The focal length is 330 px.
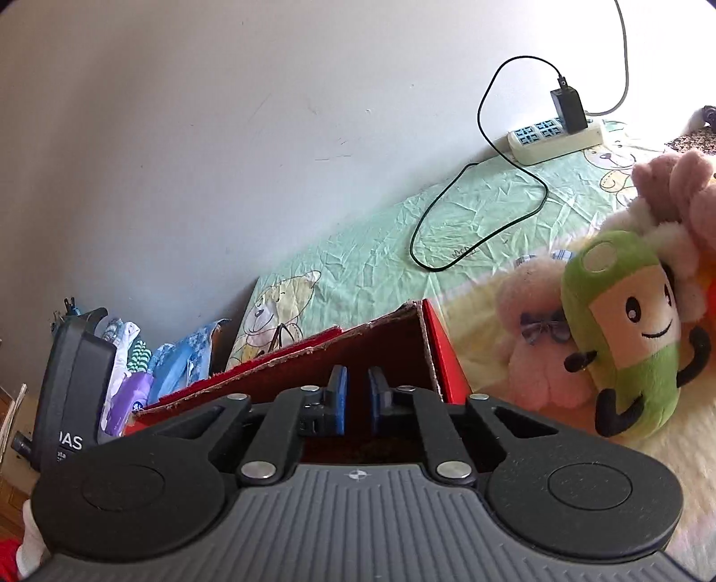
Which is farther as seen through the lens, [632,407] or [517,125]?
[517,125]

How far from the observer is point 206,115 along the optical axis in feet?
1.554

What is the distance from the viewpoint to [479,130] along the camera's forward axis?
50.1 centimetres

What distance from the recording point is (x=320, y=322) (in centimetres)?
44.1

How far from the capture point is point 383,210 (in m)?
0.590

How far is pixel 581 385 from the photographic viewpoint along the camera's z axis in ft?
0.591

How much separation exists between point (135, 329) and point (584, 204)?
2.968 feet

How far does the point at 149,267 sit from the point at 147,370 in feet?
0.772

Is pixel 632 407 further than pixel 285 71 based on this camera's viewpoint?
No

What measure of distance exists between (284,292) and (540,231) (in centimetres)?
40.2

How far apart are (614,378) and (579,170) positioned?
1.214 ft

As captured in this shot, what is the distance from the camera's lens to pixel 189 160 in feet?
1.710

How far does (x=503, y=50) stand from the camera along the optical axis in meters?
0.408

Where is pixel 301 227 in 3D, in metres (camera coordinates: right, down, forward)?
(-0.109, -0.119, 0.614)

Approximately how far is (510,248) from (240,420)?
1.164ft

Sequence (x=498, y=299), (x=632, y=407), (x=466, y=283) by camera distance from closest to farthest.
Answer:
(x=632, y=407) < (x=498, y=299) < (x=466, y=283)

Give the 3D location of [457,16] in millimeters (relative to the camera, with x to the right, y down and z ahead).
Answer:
(155, -433, 378)

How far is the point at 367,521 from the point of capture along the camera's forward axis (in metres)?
0.043

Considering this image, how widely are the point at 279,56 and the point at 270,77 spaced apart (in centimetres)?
3.8

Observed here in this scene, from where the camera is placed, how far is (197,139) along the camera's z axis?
0.499m

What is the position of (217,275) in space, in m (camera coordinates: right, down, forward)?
(-0.306, -0.033, 0.676)

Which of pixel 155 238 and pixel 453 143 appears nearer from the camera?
pixel 453 143

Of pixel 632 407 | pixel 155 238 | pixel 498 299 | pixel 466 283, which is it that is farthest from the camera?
pixel 155 238
